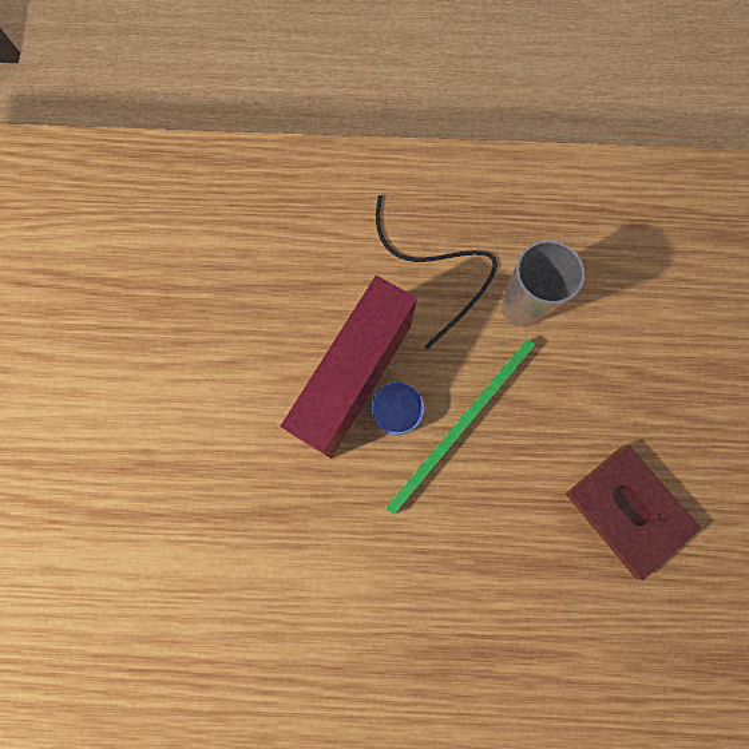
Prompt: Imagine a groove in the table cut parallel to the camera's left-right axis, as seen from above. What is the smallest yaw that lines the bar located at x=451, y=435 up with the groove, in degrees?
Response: 49

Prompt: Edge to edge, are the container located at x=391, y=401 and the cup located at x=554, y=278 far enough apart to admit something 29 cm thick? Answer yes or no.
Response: No

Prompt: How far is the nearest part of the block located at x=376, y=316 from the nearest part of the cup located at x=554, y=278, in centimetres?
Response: 10

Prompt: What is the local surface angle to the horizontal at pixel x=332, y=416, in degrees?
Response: 0

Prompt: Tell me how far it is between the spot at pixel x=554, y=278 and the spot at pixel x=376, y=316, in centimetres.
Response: 21

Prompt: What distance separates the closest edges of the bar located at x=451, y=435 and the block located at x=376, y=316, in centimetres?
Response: 8

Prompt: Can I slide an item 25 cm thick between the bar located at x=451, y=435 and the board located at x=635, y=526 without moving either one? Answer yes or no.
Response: No

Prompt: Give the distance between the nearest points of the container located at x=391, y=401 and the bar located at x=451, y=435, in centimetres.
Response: 3

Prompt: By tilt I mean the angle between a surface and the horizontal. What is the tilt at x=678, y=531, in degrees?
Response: 0

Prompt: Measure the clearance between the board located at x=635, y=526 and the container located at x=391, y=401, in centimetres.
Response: 18

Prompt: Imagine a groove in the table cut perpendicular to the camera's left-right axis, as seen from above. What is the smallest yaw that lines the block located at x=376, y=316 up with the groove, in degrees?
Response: 30

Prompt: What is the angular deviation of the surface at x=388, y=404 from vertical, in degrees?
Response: 90

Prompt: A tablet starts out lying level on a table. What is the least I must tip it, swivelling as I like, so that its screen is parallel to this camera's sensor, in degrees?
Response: 13

